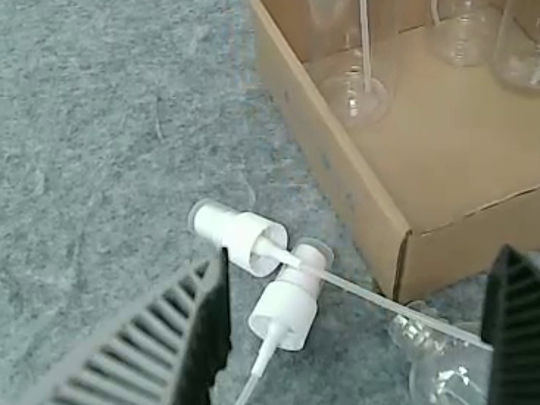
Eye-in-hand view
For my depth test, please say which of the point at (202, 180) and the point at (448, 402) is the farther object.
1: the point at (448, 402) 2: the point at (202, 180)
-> 2: the point at (202, 180)
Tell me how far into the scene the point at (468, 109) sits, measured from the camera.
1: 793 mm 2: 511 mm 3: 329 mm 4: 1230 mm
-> 3: 329 mm
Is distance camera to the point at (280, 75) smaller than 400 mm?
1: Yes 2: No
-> 1: Yes
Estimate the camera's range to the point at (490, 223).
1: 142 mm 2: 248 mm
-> 2: 248 mm
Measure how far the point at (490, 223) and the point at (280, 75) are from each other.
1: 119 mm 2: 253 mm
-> 1: 119 mm
